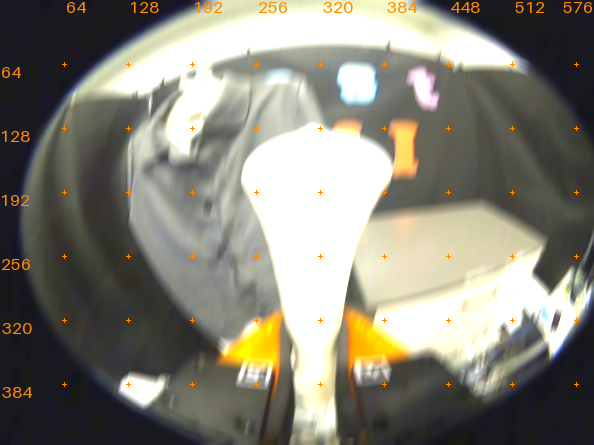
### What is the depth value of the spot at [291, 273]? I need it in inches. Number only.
4.4

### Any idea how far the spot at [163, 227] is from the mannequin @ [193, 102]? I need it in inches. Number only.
11.5

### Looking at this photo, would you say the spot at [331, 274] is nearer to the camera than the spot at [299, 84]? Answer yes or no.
Yes

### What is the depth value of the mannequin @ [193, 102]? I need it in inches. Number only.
10.8

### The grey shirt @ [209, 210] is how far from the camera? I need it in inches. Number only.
13.4

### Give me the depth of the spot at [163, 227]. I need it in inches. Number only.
13.5

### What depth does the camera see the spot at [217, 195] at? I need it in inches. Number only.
13.0

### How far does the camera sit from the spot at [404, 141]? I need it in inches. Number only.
33.8

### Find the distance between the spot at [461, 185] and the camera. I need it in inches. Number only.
35.7

